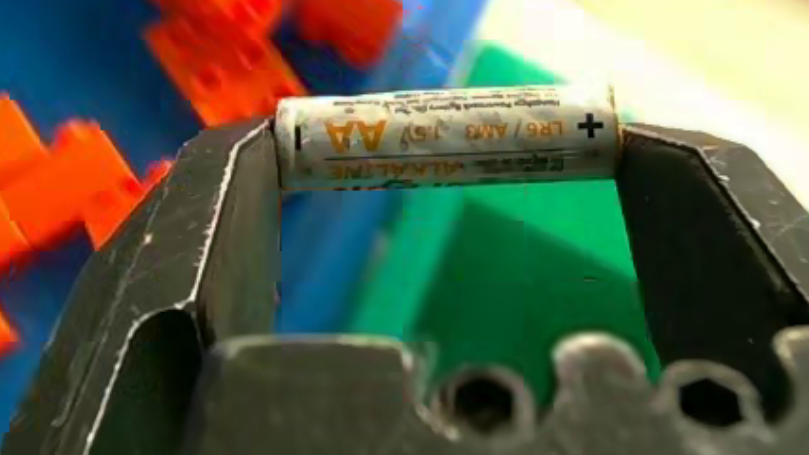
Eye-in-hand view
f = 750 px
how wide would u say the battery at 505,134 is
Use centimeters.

1.4 centimeters

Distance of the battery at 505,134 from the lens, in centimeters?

10.5 centimeters

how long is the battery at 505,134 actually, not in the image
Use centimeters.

4.8 centimeters

